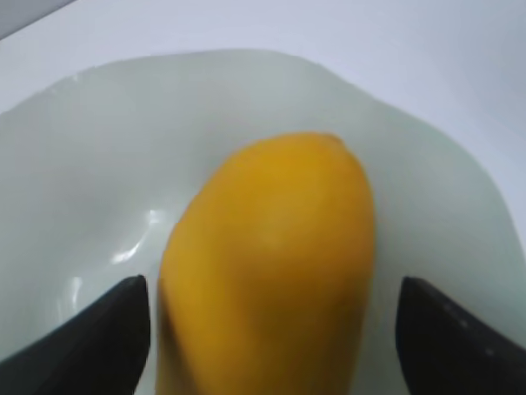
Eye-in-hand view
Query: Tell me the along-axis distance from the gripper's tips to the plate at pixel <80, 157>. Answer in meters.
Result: 0.045
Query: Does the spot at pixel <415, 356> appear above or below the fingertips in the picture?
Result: below
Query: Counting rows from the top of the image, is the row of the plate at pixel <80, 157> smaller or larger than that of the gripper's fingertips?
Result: smaller
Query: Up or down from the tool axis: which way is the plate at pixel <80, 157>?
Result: up
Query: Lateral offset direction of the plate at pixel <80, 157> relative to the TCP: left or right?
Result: left
